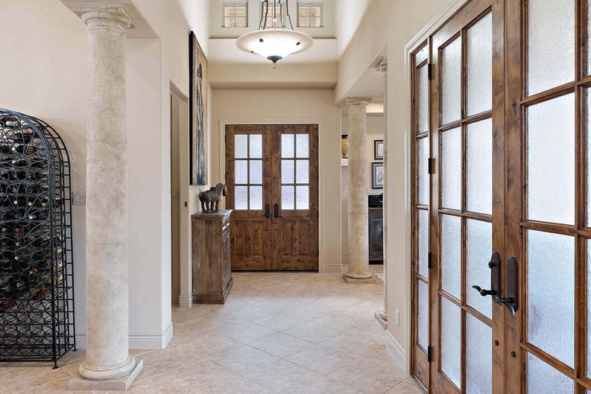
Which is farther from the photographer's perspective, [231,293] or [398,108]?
[231,293]

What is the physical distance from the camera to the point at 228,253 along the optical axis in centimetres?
566

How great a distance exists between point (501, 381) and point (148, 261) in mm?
2663

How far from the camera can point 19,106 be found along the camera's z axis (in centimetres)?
358

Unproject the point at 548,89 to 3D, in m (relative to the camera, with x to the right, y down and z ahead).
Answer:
(0.93, -0.40, 1.69)

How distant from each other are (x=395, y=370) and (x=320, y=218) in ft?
12.4

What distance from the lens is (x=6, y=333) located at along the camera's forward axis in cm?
351

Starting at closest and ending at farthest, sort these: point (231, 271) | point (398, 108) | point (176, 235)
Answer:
point (398, 108) < point (176, 235) < point (231, 271)

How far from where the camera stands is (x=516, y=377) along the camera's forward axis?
1.88 metres

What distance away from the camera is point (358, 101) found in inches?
244

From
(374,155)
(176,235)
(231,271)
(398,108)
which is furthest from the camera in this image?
(374,155)

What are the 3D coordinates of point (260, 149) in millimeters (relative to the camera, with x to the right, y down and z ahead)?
(-571, -758, 6934)

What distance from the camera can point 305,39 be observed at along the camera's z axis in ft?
15.4

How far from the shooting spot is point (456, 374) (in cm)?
251

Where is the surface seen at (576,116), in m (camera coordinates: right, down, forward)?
(0.93, -0.27, 1.54)

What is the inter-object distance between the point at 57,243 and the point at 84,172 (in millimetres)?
635

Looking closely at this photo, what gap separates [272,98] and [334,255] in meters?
2.66

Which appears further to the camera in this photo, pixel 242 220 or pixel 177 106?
pixel 242 220

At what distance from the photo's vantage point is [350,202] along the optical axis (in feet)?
20.9

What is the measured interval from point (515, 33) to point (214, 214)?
3879 mm

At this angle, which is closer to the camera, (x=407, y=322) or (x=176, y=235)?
(x=407, y=322)

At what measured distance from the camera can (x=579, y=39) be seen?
5.01 feet

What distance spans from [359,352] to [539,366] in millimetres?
2042
